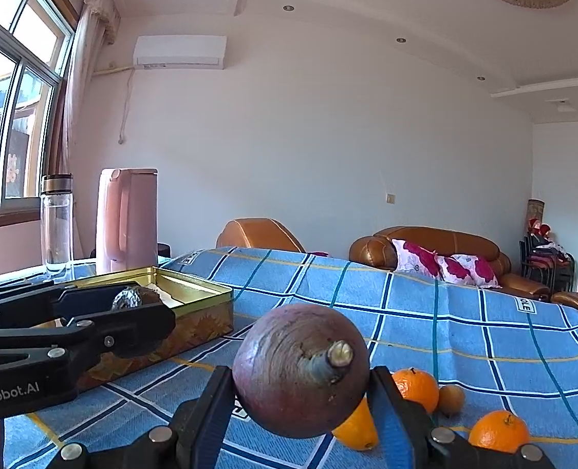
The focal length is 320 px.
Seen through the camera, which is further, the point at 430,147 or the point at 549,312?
the point at 430,147

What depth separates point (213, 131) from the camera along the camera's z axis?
100.70 inches

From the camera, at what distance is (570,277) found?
108.45 inches

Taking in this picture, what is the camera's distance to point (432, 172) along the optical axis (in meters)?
3.12

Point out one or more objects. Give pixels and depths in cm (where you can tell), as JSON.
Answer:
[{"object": "stem", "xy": [340, 355], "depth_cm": 8.4}, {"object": "clear bottle", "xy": [56, 223]}, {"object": "pink kettle", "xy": [126, 218], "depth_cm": 52.8}, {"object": "small brown fruit", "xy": [451, 399], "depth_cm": 20.2}]

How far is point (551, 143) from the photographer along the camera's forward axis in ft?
10.55

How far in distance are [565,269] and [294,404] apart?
4284mm

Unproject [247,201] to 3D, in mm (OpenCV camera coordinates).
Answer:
(-355, -290, 2697)

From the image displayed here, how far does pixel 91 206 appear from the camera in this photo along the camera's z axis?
234.1cm

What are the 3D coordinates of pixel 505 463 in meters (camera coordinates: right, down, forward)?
(0.058, 0.057, 0.051)

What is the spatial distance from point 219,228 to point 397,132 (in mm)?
1985

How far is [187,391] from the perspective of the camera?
0.23 metres

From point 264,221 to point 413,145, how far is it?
2117 millimetres

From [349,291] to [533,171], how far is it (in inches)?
188.41

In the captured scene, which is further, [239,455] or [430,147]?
[430,147]

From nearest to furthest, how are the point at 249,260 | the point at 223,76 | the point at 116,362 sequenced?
the point at 116,362, the point at 249,260, the point at 223,76

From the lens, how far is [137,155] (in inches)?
95.03

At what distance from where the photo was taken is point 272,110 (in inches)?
104.77
